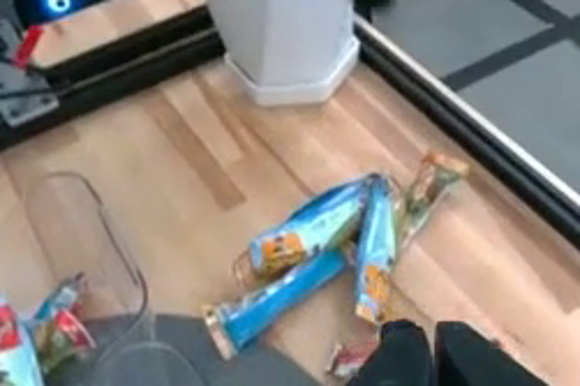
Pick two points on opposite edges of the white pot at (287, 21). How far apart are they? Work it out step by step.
Real size ≈ 14.7 cm
Opposite edges: (206, 1), (350, 69)
Size in pixels = √((350 − 206)² + (69 − 1)²) = 159 px
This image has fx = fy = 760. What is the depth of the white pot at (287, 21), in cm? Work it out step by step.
Depth = focal length × real size ÷ size in pixels = 760 × 14.7 ÷ 159 = 70.3 cm
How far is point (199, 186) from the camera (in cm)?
66.4
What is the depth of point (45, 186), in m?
0.678
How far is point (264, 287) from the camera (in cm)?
55.3
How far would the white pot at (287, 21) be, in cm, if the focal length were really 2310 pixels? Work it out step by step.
Depth = focal length × real size ÷ size in pixels = 2310 × 14.7 ÷ 159 = 213.6 cm
